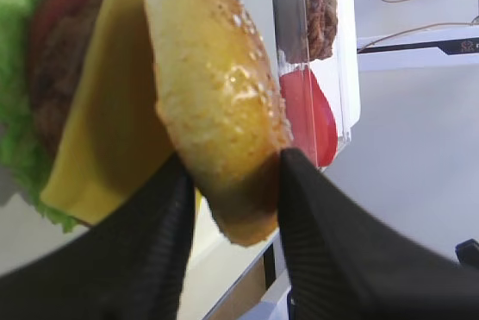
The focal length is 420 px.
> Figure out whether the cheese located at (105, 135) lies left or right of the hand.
left
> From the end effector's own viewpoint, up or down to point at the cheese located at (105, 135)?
up
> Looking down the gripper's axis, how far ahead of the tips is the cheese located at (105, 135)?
approx. 0.2 inches
